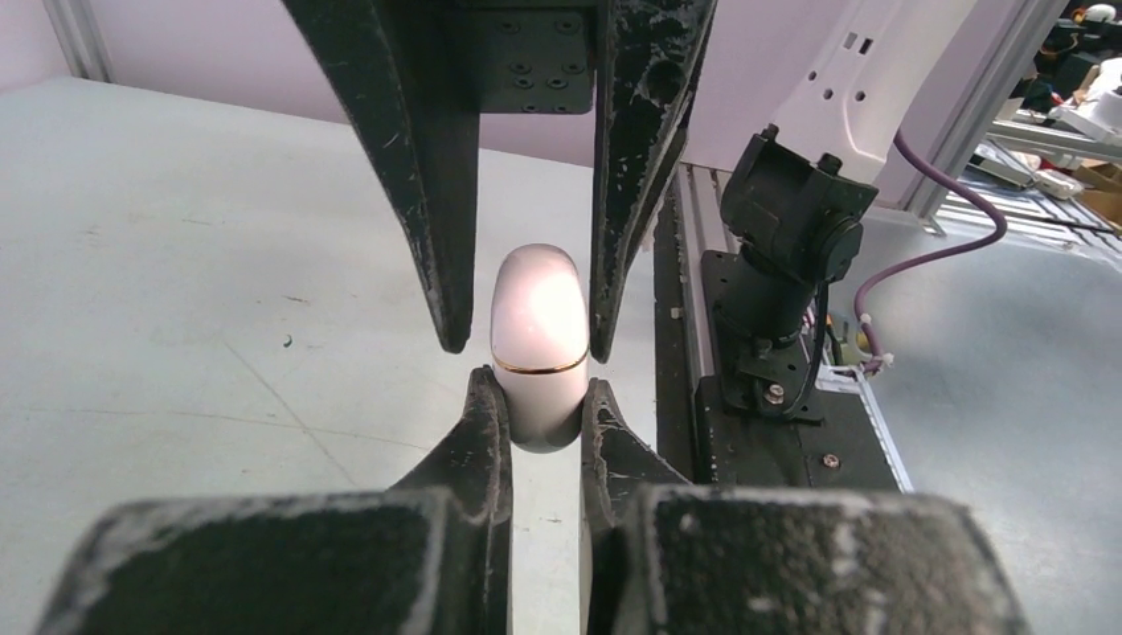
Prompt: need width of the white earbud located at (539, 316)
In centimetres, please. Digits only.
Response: 2.1

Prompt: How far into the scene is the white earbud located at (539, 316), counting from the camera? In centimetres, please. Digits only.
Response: 12.2

